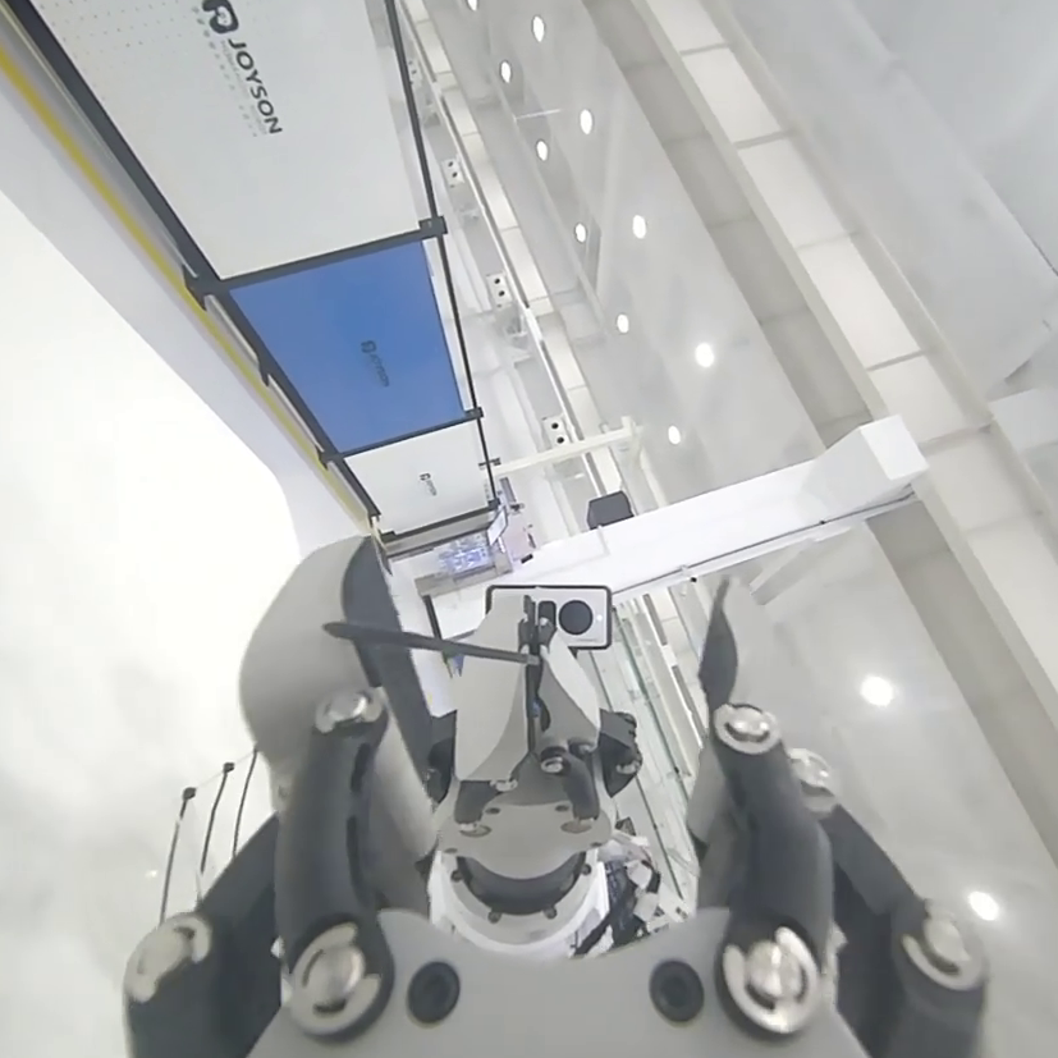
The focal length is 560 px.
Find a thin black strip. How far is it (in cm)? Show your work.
Position in the image: (426, 232)
Endpoints: (230, 287), (445, 224)
Span in pixels = sqrt((445 - 230)**2 + (287 - 224)**2) = 224 px
Physical span ~ 71.3 cm
Depth = focal length * physical span / span in pixels = 560 * 71.3 / 224 = 178.2 cm
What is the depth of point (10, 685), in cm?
24.1
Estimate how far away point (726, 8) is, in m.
3.668
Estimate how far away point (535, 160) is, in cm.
520.6
